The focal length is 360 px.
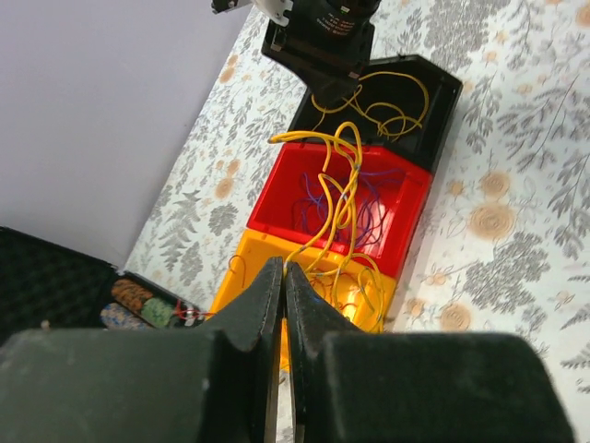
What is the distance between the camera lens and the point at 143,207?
0.711 metres

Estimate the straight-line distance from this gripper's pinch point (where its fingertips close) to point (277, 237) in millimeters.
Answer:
261

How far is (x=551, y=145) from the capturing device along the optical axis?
0.360m

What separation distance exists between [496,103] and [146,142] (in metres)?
0.584

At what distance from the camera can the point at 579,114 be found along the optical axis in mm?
357

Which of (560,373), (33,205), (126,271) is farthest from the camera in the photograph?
(126,271)

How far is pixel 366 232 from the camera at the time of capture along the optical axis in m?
0.432

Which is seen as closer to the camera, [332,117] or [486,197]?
[486,197]

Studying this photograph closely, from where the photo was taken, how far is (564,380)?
28.8 centimetres

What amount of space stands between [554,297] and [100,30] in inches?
28.67

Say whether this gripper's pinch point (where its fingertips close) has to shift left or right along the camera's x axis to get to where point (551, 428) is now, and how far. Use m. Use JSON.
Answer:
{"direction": "right", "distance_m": 0.023}

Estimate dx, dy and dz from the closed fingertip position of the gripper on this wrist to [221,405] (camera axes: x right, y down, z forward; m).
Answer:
(-0.005, -0.001, -0.115)

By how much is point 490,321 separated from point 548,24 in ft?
1.142

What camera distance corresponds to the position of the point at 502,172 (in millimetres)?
376

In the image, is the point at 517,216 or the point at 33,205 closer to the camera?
the point at 517,216

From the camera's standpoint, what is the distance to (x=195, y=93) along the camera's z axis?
759 mm

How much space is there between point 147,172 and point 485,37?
59.7 cm

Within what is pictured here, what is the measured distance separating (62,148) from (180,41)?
311 millimetres

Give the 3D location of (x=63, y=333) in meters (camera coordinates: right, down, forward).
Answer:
(-0.021, 0.010, 0.034)

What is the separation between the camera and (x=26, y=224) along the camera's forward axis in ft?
1.842

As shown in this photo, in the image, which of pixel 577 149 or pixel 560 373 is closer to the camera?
pixel 560 373

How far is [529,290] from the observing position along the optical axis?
0.324m

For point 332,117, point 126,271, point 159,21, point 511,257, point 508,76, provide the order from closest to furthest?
point 511,257
point 508,76
point 332,117
point 126,271
point 159,21

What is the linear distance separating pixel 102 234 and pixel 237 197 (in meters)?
0.272

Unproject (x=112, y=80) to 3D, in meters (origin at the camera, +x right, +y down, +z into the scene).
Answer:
(-0.306, -0.252, 0.626)

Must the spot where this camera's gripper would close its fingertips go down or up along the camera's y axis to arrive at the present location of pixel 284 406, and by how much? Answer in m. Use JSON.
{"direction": "down", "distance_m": 0.032}

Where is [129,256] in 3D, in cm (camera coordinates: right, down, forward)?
(-30.9, 6.1, 70.4)
